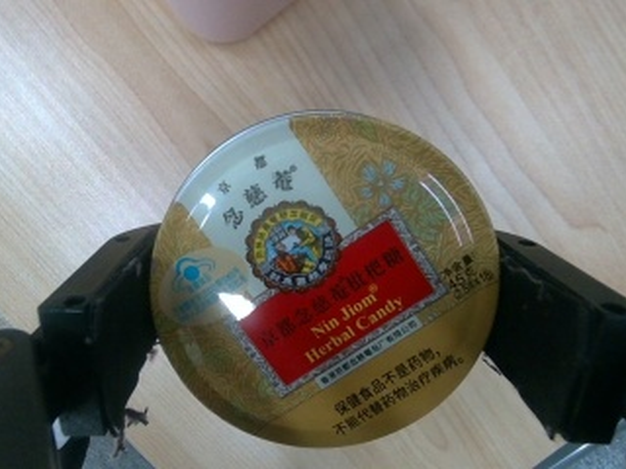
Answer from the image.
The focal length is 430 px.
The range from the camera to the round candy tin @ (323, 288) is 8 cm.
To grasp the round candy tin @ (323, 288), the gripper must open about 7 cm.
